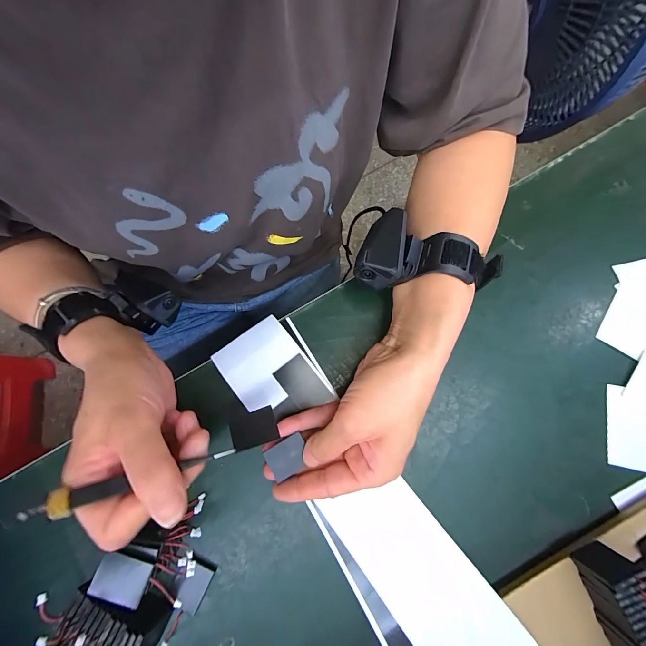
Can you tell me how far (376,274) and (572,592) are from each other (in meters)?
0.270

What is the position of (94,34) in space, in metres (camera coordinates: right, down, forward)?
(-0.105, -0.133, 0.140)

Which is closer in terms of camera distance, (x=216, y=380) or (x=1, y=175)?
(x=1, y=175)

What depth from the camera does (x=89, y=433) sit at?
18.3cm

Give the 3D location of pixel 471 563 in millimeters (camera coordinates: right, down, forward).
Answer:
(109, 178, 224)

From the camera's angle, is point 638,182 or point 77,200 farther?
point 638,182

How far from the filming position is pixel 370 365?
0.681 ft

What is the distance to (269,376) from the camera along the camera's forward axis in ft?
0.861

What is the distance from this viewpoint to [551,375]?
0.268m

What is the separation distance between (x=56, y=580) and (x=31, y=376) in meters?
0.934

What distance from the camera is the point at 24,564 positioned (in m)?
0.230

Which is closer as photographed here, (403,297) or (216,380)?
(403,297)

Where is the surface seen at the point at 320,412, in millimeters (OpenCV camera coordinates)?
(-2, 70, 239)

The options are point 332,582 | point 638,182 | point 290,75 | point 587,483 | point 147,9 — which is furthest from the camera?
point 638,182

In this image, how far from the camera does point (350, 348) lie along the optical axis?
10.83 inches

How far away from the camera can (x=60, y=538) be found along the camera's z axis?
23.4 cm

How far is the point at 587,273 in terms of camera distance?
29.0 centimetres

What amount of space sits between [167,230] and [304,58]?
0.153m

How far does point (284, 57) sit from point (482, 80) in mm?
149

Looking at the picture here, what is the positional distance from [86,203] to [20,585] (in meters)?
0.284

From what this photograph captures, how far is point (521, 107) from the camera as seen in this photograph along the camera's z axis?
0.811ft

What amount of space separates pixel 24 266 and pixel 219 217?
16.9 cm

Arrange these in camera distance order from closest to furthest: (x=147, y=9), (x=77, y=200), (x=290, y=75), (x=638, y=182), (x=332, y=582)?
(x=147, y=9) → (x=290, y=75) → (x=77, y=200) → (x=332, y=582) → (x=638, y=182)
